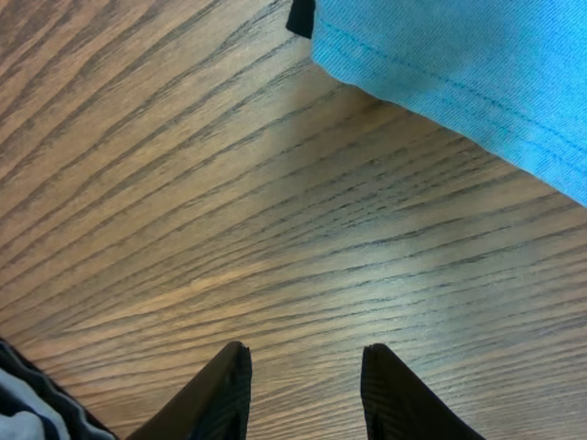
Between point (263, 345) and point (297, 252), the greater distance from the camera belongs to point (263, 345).
Relative to the camera, point (264, 303) sits at a depth of 175mm.
Comparing point (317, 366) and point (510, 182), the smaller distance from the camera belongs to point (510, 182).
Comparing point (431, 136) with point (542, 33), the object at greater depth is point (431, 136).
